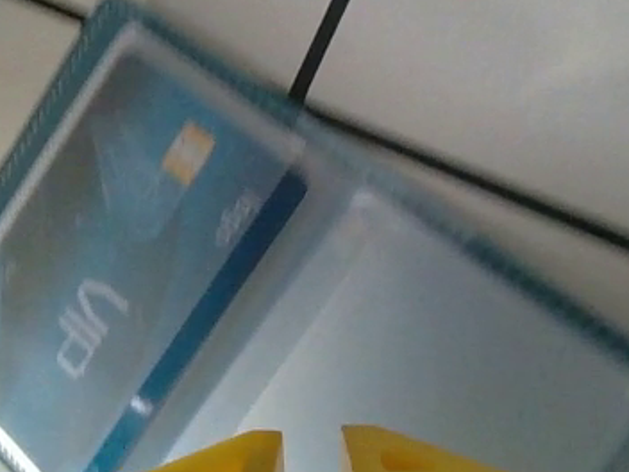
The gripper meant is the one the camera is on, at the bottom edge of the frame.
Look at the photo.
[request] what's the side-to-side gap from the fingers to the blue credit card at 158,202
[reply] Left by 3.1 cm
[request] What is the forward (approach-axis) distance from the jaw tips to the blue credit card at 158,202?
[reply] 6.5 cm
